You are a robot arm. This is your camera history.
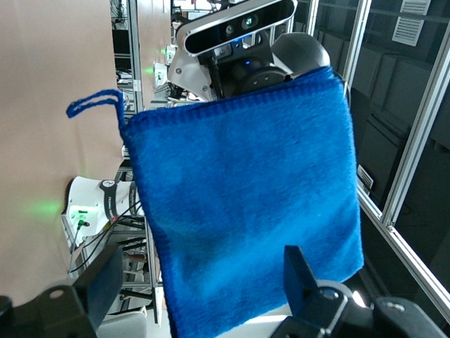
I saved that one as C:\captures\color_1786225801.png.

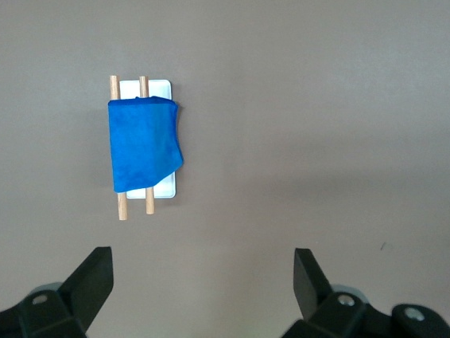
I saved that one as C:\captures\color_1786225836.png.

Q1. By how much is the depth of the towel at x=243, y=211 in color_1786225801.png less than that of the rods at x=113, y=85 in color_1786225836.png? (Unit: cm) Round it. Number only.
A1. 34

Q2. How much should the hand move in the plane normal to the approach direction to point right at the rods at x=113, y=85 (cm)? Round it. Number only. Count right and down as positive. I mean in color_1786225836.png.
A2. -16, -14

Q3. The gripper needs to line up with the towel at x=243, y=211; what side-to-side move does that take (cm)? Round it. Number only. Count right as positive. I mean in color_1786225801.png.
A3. +2

